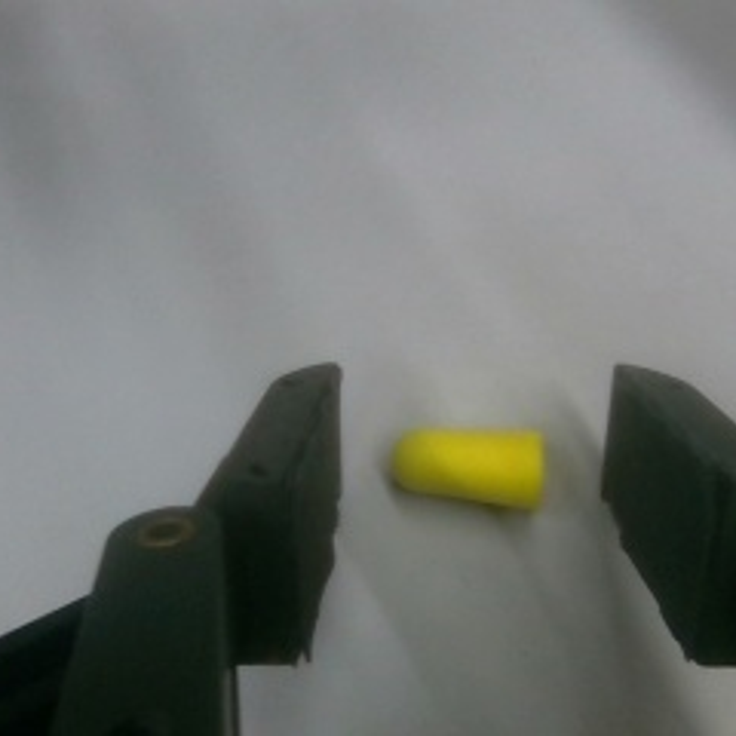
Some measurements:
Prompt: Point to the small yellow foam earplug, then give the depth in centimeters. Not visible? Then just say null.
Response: [470, 467], 10.2 cm

